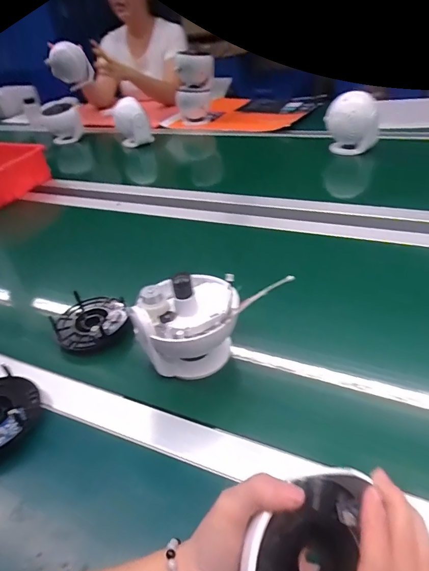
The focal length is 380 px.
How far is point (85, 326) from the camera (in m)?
0.513
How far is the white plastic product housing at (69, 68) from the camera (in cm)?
127.2
